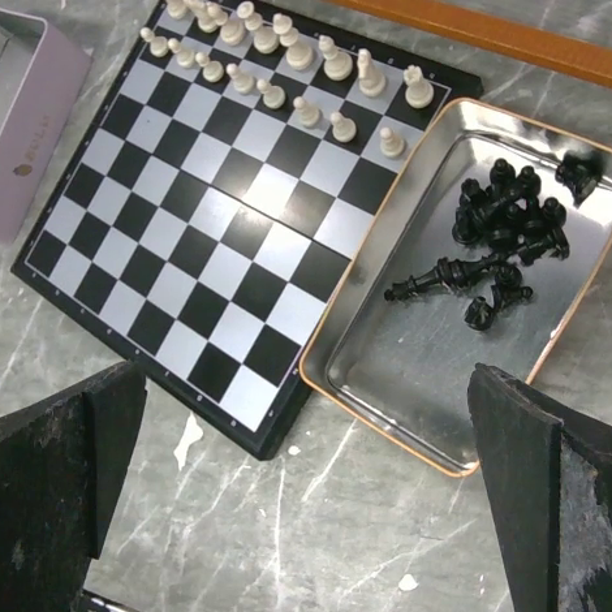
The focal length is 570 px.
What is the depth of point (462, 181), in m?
0.36
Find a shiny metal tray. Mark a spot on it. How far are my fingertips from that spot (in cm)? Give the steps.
Where the fingertips would meet: pixel (304, 381), depth ≈ 14.9 cm
Shiny metal tray: pixel (391, 357), depth ≈ 36.2 cm
Ahead = object depth − fingertip depth = 36.2 − 14.9 = 21.3 cm
Right of the fingertips ≈ 4.7 cm
Down from the fingertips ≈ 1.2 cm
Straight-line distance = √(ahead² + right² + down²) = √(21.3² + 4.7² + 1.2²) = 21.8 cm
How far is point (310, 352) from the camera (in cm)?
33.6
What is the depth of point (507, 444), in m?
0.12
